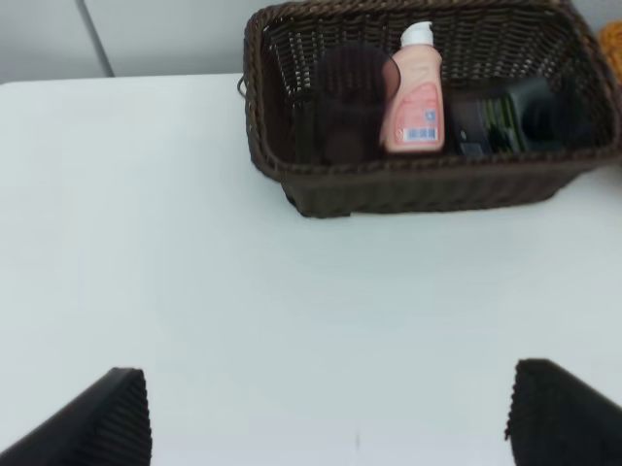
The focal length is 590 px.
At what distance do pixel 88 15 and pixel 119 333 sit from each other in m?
0.330

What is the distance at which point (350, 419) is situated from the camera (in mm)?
449

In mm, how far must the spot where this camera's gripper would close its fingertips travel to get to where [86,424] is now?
50

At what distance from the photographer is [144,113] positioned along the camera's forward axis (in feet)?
1.939

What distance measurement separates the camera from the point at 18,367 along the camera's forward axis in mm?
464

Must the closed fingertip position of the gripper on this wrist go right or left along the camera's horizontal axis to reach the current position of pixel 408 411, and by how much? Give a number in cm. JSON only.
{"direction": "right", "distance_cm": 6.7}

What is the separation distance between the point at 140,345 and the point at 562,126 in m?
0.395

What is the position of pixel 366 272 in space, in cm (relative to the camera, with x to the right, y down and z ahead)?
(4.4, 3.1, 50.9)

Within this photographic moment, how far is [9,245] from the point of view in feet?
1.697

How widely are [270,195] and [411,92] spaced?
15.6cm

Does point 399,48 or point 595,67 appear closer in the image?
point 595,67

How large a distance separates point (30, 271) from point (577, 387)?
0.494 meters

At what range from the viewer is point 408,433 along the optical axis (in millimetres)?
445

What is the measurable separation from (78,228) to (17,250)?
0.053 meters

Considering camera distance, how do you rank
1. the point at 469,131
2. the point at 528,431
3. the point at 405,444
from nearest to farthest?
the point at 528,431, the point at 405,444, the point at 469,131

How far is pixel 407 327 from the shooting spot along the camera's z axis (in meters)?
0.485

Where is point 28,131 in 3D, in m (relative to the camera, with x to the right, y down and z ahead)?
(-0.280, -0.102, 0.579)

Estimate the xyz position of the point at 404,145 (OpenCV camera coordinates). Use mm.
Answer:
(74, -77, 495)

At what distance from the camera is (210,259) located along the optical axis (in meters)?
0.513

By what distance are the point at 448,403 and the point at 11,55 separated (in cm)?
55.8

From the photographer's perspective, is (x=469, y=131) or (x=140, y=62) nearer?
(x=469, y=131)

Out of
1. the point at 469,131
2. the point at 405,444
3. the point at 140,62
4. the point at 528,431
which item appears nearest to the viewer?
the point at 528,431

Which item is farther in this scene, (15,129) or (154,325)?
(15,129)

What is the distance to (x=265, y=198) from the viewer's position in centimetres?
54.4

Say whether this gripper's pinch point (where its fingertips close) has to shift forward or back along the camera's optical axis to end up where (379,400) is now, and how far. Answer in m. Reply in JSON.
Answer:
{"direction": "forward", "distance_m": 0.333}

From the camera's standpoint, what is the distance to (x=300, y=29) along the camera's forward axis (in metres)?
0.555

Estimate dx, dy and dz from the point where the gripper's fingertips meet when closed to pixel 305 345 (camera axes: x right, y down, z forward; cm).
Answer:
(-1.2, 5.8, 35.3)
